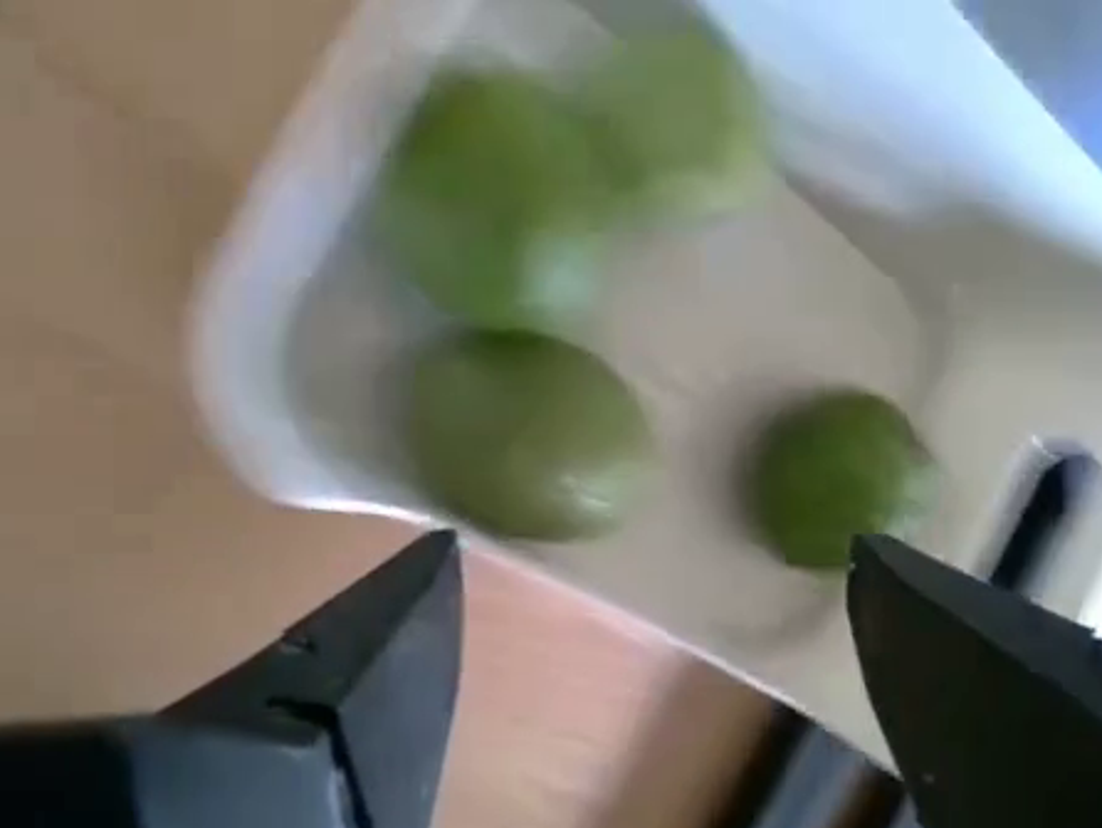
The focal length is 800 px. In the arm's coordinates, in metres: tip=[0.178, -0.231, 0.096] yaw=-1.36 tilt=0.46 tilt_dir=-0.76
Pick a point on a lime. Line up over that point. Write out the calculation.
Lime: at (529, 428)
Spot straight below the gripper: (515, 500)
Error right in the image: about 0.003 m
Error up in the image: about 0.015 m
Image right, in the arm's axes = (cos(yaw), sin(yaw)) = (cos(-1.36), sin(-1.36)) = (0.209, -0.978)
Image up, in the arm's axes = (-sin(yaw), cos(yaw)) = (0.978, 0.209)
Move = error right * image right + error up * image up = 0.003 * (0.209, -0.978) + 0.015 * (0.978, 0.209) = (0.015, 0.000) m
New position = tip + move = (0.178, -0.231) + (0.015, 0.000) = (0.193, -0.231) m
Distance to move = sqrt(0.015^2 + 0.000^2) = 0.015 m
Already lined up (within 0.02 m)? 0.015 < 0.02, so yes
